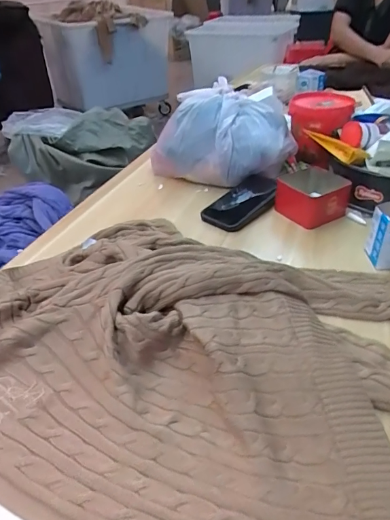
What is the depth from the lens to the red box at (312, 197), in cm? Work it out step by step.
Edges: (275, 197), (349, 197)
Actual size across the view ≈ 13.1 cm
Size in pixels = 349 − 275 = 74 px
Focal length ≈ 400 px
Distance from the camera = focal length × actual size / size in pixels = 400 × 13.1 / 74 = 70.8 cm
